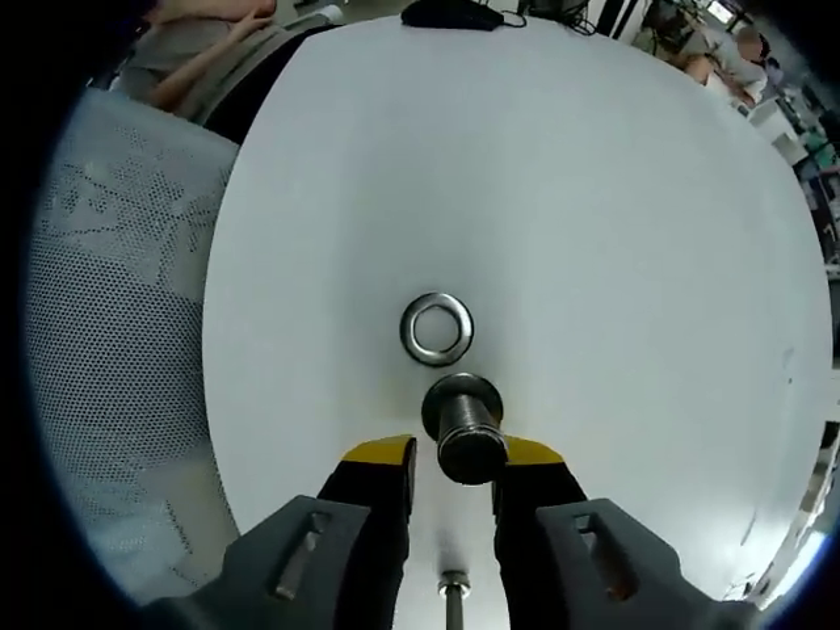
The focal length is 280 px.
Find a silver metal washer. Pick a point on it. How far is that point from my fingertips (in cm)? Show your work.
Where the fingertips would meet: at (463, 428), depth: about 12.8 cm
Silver metal washer: at (433, 301), depth: about 14.5 cm
Ahead = object depth - fingertip depth = 14.5 - 12.8 = 1.7 cm
Right of the fingertips: about -1.4 cm
Down from the fingertips: about -6.3 cm
Straight-line distance = sqrt(ahead^2 + right^2 + down^2) = sqrt(1.7^2 + (-1.4)^2 + (-6.3)^2) = 6.7 cm
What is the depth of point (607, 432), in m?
0.134
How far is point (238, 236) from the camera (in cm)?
15.6
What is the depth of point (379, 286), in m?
0.148
